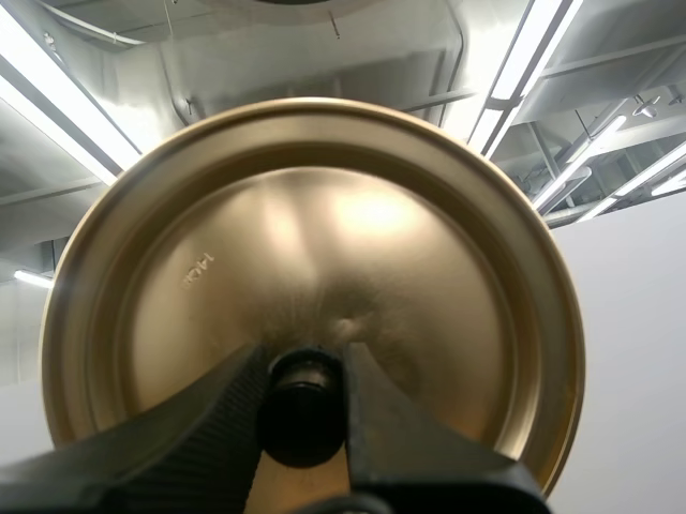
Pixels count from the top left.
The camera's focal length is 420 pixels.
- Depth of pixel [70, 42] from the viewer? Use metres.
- 1.742 metres
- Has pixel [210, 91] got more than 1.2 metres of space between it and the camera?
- yes
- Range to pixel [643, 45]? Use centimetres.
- 216.2 centimetres
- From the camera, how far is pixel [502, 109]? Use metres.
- 2.117 metres
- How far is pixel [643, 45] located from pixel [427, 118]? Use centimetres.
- 118.0 centimetres
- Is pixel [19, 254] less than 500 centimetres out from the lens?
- yes
